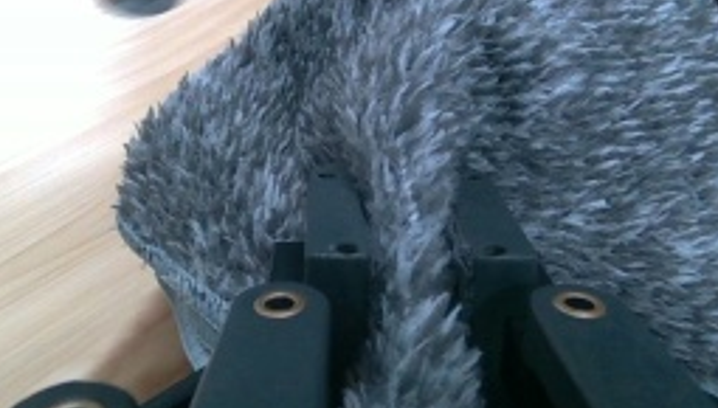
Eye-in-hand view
[request] Distance of pixel column 260, row 7 relative to pixel column 446, row 282? Use mm. No need to be exact.
[reply] 337 millimetres
[request] how far apart pixel column 9, row 173 and pixel column 268, row 91
Use mm. No need to be exact.
[reply] 214 millimetres
[request] how far between pixel column 136, row 60 and pixel column 381, row 74
Use mm. No need to be exact.
[reply] 271 millimetres
